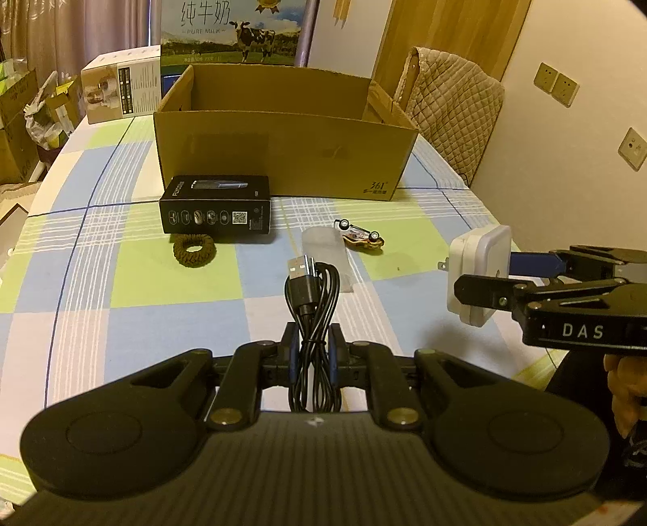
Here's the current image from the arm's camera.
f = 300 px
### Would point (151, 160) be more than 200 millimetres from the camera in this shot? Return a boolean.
True

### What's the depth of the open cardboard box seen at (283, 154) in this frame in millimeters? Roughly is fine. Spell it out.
Three hundred sixty-one millimetres.

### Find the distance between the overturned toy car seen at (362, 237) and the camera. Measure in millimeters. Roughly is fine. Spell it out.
Three hundred sixty millimetres.

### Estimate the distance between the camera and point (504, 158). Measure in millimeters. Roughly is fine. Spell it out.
Eight hundred eighty-eight millimetres.

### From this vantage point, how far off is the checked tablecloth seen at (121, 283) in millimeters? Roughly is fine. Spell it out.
Two hundred eighty-three millimetres.

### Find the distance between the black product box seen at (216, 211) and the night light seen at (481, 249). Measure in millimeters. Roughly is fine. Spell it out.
Two hundred sixty-three millimetres.

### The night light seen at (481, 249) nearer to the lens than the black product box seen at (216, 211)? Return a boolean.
True

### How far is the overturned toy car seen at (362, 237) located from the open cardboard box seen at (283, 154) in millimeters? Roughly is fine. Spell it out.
One hundred forty-two millimetres.

